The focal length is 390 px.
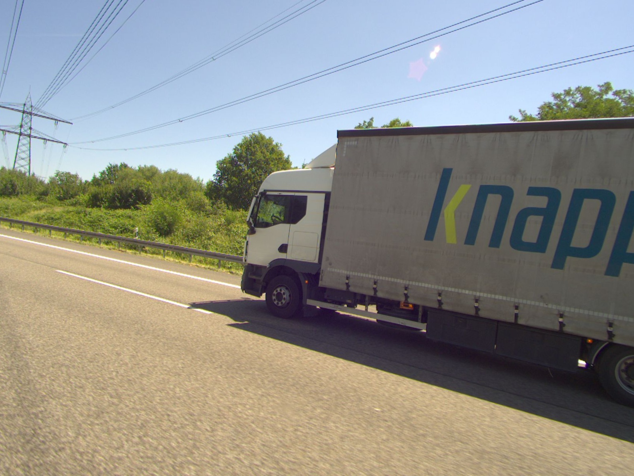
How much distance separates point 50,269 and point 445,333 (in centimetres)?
1077

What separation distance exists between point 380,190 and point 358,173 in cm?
79

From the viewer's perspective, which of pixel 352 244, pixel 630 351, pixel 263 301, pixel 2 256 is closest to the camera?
pixel 630 351

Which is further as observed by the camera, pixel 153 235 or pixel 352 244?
pixel 153 235

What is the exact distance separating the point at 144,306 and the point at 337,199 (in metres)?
4.25

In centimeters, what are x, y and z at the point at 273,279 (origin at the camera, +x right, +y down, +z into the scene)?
(-92, 85, 825)

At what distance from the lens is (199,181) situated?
73.5 meters

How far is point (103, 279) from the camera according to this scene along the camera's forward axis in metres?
10.4

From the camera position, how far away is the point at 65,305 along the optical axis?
6.78 meters

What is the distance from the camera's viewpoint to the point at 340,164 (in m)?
8.04

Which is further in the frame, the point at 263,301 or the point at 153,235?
the point at 153,235

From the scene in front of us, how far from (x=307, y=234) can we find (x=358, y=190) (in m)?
1.35

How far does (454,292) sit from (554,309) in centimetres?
138

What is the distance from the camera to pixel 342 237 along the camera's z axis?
7560mm

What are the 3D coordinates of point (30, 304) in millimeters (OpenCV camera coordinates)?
(-4766, 1069, 6498)

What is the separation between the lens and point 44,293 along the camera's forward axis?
7.57 m

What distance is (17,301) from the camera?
6.68 m

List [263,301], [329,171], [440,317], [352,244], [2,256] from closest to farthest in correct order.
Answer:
[440,317]
[352,244]
[329,171]
[263,301]
[2,256]

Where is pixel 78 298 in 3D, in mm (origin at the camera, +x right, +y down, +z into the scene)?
(-4640, 1125, 7593)

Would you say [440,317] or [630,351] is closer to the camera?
[630,351]

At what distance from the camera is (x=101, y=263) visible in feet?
47.3

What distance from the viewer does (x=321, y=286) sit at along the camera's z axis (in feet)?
25.2

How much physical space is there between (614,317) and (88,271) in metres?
12.5
